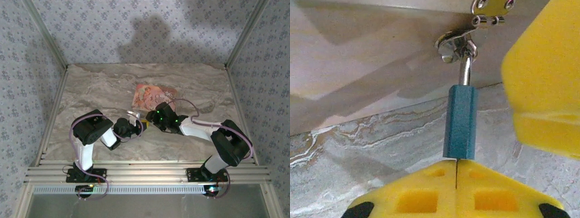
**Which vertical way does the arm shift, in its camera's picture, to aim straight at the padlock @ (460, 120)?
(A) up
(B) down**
A

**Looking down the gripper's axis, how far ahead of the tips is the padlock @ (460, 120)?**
6 mm.

